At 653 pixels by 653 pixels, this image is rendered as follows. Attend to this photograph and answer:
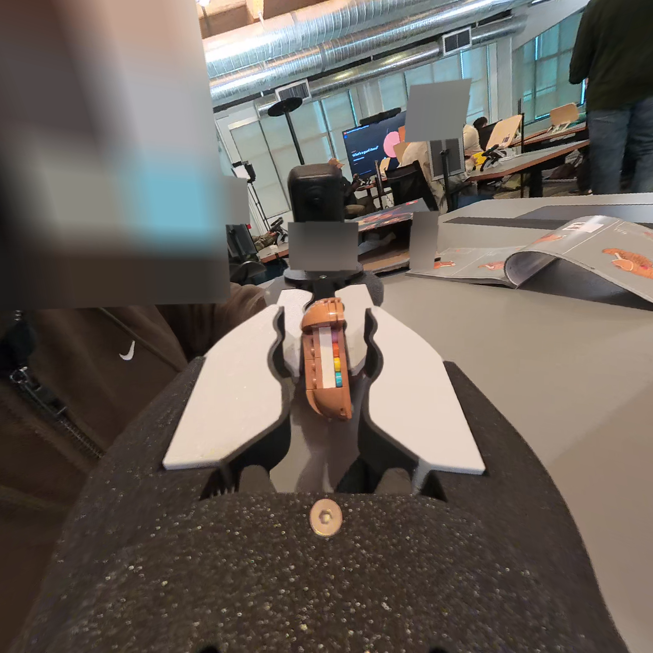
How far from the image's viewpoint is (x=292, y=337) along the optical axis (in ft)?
0.547

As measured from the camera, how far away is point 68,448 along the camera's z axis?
153mm

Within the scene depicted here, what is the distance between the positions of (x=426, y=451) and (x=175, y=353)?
0.936 ft

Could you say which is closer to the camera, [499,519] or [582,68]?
[499,519]

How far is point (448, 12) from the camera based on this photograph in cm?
426.0

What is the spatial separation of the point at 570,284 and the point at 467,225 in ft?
1.301

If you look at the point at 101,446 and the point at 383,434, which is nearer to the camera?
the point at 383,434

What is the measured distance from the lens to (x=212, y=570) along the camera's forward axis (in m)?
0.043

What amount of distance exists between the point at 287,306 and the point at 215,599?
17.1cm

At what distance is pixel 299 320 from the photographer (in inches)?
7.17

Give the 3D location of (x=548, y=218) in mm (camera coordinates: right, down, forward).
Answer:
(434, -212, 536)

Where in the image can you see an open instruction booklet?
[548,257]

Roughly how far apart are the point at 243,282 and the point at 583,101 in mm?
7008

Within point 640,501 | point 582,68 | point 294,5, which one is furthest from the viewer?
point 294,5

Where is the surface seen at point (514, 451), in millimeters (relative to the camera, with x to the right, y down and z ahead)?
(45, 30, 66)

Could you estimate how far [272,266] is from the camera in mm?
1944

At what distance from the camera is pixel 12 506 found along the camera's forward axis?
4.88 inches

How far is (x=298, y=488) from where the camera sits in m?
0.206
